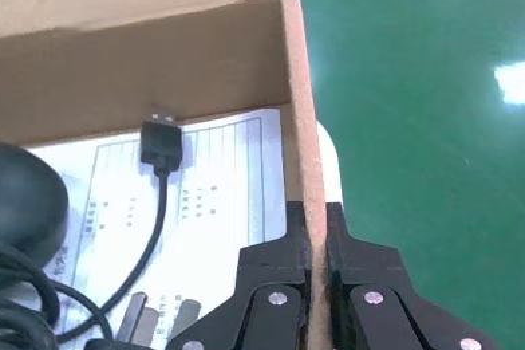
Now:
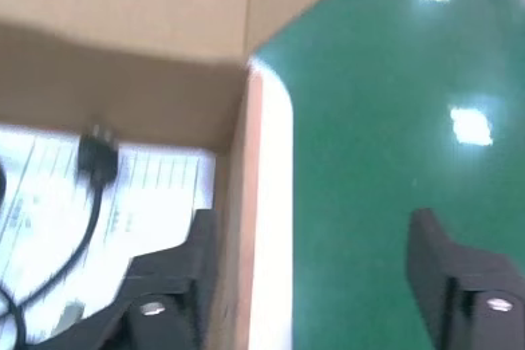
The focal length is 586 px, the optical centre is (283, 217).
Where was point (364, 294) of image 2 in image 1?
[428, 282]
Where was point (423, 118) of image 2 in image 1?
[468, 92]
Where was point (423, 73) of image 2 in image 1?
[464, 45]
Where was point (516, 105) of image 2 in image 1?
out of view
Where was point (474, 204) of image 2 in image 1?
out of view
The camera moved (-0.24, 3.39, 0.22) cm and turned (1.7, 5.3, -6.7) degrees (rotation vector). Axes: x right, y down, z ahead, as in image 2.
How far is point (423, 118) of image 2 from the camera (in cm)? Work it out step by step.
Match in image 1: (468, 92)
Lens distortion: small
Corrected for the turn = (468, 92) rotated by (-1.7, -5.3, 6.7) degrees = (421, 132)
Disparity in y = 132 - 118 = 14 px
Pixels from centre = 132 - 217 = -85 px
Depth = (focal length · move down - pixels from centre · move ahead) / disparity = (586 · 3.39 - (-85) · 0.22) / 14 = (1986.54 - (-18.7)) / 14 = 2005.24 / 14 = 143.2 cm
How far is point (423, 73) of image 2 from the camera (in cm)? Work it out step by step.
Match in image 1: (464, 45)
Lens distortion: small
Corrected for the turn = (464, 45) rotated by (-1.7, -5.3, 6.7) degrees = (422, 86)
Disparity in y = 86 - 73 = 13 px
Pixels from centre = 86 - 217 = -131 px
Depth = (focal length · move down - pixels from centre · move ahead) / disparity = (586 · 3.39 - (-131) · 0.22) / 13 = (1986.54 - (-28.82)) / 13 = 2015.36 / 13 = 155.0 cm
